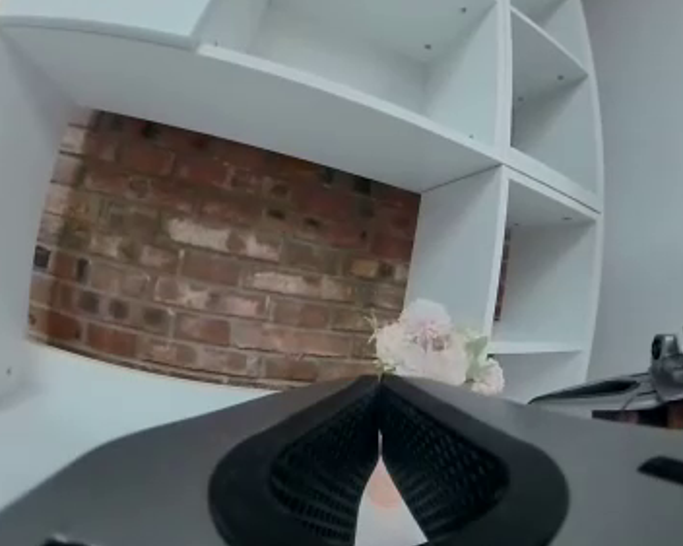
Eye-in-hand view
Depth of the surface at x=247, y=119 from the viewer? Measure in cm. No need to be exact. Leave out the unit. 38
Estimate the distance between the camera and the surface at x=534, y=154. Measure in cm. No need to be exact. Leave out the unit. 57
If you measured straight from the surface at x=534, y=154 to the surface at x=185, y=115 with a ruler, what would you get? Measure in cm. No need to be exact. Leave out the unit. 73
